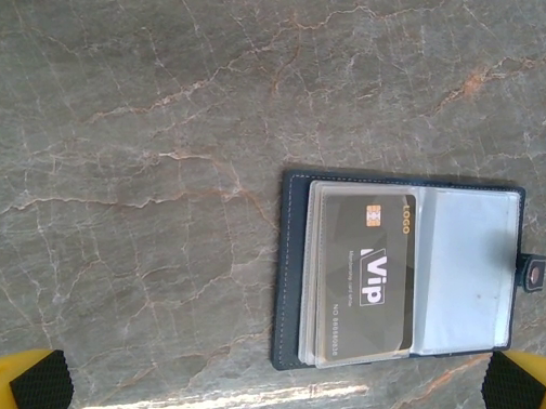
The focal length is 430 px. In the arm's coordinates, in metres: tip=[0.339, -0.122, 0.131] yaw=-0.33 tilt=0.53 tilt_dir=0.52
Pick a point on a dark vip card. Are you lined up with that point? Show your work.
Dark vip card: at (368, 277)
Where the gripper would land: (189, 271)
Offset right in the picture ≈ 0.091 m
Offset up in the picture ≈ -0.008 m
Picture right, in the arm's axes = (cos(yaw), sin(yaw)) = (cos(-0.33), sin(-0.33)) = (0.946, -0.324)
Picture up, in the arm's axes = (-sin(yaw), cos(yaw)) = (0.324, 0.946)
Move = offset right * picture right + offset up * picture up = 0.091 * (0.946, -0.324) + (-0.008) * (0.324, 0.946) = (0.083, -0.037) m
Target = tip + move = (0.339, -0.122) + (0.083, -0.037) = (0.422, -0.159) m
Length of the move = sqrt(0.083^2 + (-0.037)^2) = 0.091 m
Lined up (within 0.02 m)? 0.091 >= 0.02, so no
